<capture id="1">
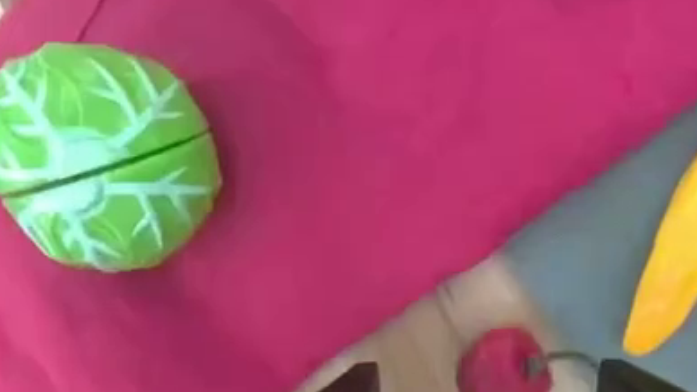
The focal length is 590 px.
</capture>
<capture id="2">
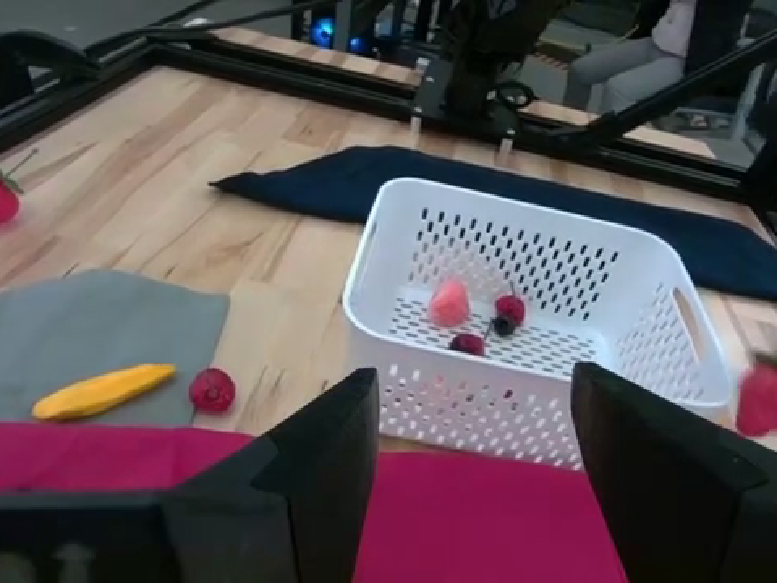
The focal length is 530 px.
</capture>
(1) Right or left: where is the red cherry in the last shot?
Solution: left
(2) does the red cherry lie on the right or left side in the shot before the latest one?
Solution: right
